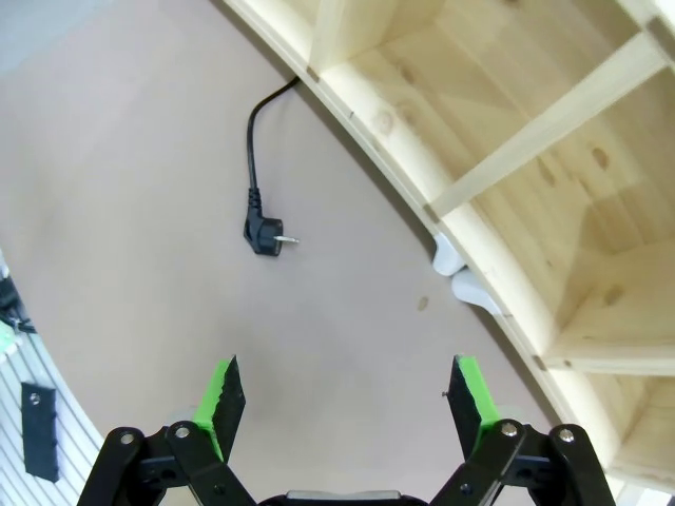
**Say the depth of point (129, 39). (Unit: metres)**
Approx. 0.393 m.

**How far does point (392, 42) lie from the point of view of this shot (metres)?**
Approx. 0.372 m.

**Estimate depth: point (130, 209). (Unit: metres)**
Approx. 0.359 m.

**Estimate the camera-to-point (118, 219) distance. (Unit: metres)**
Approx. 0.354 m.

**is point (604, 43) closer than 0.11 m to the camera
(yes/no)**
No.

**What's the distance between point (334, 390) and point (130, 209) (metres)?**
Approx. 0.283 m.

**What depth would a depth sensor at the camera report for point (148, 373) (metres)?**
Approx. 0.333 m.

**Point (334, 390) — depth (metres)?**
Approx. 0.365 m.

